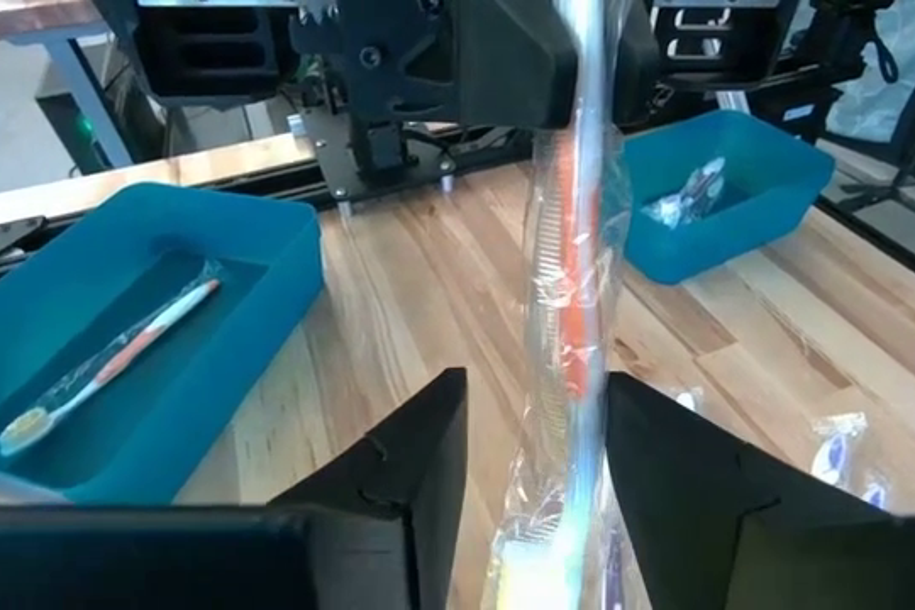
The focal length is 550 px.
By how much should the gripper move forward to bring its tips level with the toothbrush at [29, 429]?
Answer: 7.8 inches
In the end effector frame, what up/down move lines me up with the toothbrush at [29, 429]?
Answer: 5.2 inches down
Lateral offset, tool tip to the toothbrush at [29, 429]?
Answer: 11.8 inches to the left
